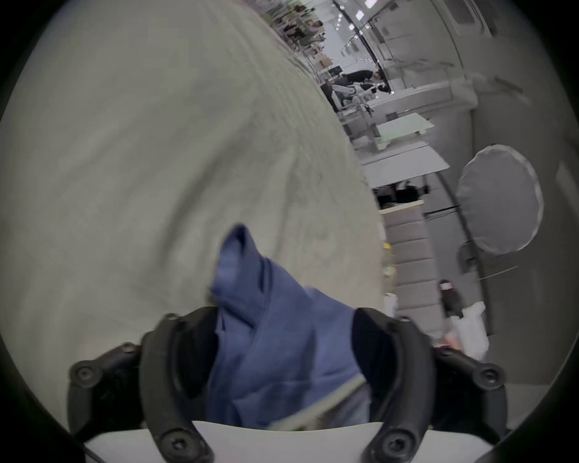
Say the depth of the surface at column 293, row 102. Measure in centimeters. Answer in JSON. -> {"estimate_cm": 29.7}
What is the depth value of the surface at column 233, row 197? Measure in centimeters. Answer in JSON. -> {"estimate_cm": 13.2}
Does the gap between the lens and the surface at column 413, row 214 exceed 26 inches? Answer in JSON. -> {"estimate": true}
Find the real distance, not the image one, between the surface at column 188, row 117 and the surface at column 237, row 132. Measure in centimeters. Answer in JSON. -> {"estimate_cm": 5.3}
